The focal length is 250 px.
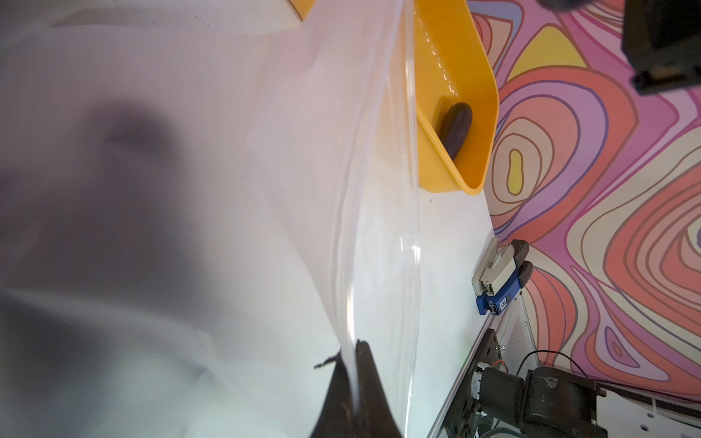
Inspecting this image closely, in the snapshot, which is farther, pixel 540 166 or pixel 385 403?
pixel 540 166

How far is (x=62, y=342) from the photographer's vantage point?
0.123 metres

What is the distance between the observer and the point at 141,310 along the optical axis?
143 millimetres

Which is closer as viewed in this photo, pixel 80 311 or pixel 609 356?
pixel 80 311

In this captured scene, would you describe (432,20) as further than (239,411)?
Yes

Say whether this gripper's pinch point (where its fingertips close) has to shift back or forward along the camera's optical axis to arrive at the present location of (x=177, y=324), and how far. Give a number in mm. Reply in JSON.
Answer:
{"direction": "forward", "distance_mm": 59}

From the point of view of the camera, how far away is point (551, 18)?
41.9 centimetres

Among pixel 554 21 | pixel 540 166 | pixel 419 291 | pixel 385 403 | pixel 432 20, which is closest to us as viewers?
pixel 385 403

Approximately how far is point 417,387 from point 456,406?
0.301ft

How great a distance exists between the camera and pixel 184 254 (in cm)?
16.0

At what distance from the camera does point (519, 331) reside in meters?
0.559

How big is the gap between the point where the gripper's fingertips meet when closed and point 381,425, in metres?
0.037

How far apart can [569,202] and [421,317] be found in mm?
401

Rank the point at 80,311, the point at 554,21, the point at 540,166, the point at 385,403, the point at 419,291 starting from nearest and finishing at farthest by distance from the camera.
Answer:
1. the point at 385,403
2. the point at 80,311
3. the point at 419,291
4. the point at 554,21
5. the point at 540,166

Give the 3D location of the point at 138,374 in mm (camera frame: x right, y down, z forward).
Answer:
(-123, 86, 140)

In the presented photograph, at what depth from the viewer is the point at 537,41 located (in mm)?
439

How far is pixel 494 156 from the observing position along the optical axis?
1.797 feet

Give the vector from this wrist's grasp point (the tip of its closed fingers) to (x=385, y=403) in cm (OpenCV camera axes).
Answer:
(0.9, -0.3, -3.0)

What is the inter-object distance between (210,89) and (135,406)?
0.193 m

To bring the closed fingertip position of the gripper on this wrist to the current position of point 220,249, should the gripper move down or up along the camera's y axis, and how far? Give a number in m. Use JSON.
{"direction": "up", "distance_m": 0.028}

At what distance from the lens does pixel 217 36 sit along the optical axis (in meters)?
0.188

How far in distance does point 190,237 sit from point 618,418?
18.79 inches

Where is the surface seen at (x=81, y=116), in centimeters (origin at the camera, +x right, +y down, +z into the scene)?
(-15.0, -5.1, 13.5)

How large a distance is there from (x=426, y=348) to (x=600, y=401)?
0.210 meters

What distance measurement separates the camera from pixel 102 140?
0.140 m

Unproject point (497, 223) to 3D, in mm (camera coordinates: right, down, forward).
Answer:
(351, 19, 592)

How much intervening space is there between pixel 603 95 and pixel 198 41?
58.2 cm
